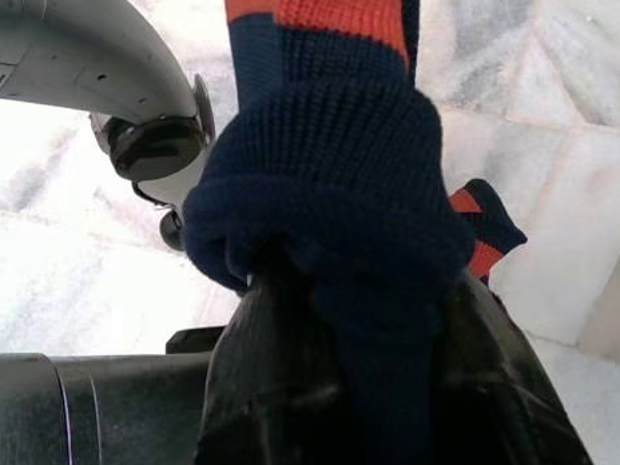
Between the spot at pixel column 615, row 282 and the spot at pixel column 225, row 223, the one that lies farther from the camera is the spot at pixel column 615, row 282.
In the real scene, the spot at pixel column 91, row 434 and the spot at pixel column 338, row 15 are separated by 22.1 cm, point to point.
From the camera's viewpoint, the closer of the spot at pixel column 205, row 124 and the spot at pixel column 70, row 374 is the spot at pixel column 70, row 374.
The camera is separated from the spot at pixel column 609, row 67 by 78.5 cm.
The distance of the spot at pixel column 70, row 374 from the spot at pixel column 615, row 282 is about 70.3 cm.
